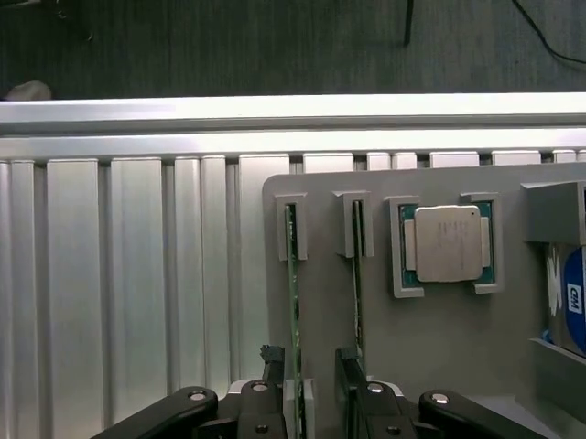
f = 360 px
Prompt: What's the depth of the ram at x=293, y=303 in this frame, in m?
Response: 0.197 m

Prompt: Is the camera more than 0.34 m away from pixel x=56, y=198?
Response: no

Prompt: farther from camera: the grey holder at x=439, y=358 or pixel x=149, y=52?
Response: pixel x=149, y=52

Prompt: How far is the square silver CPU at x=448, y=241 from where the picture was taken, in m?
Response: 0.204 m

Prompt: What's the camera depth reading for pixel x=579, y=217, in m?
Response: 0.181 m

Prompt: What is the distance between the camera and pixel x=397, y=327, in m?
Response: 0.216 m

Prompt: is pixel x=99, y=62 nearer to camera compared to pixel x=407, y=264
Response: no

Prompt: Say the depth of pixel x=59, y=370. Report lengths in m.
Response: 0.219 m

